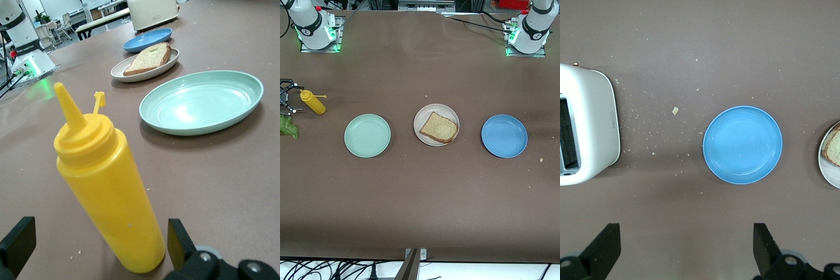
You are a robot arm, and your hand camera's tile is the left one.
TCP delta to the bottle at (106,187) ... 0 centimeters right / 3 centimeters up / 2 centimeters back.
